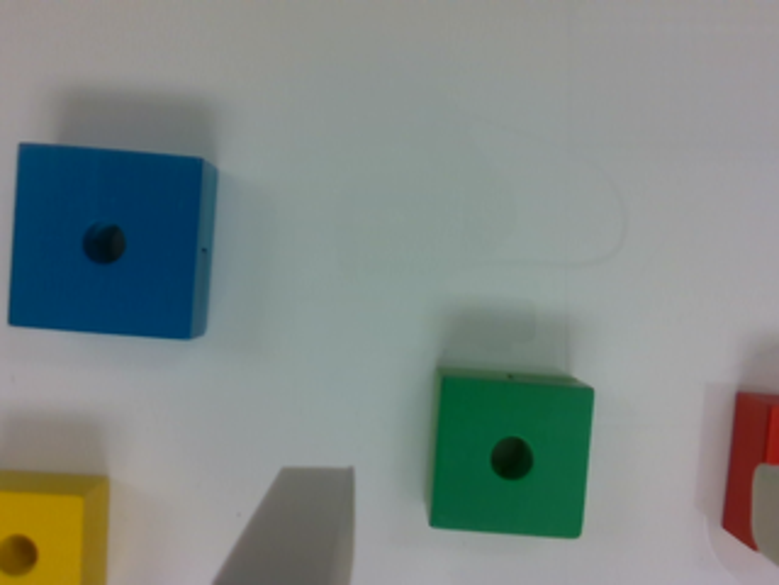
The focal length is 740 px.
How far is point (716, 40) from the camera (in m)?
0.303
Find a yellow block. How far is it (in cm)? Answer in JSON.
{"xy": [52, 513], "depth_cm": 27.9}
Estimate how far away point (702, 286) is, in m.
0.307
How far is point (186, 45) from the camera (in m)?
0.300
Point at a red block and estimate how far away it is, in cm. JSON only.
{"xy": [755, 420], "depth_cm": 29.3}
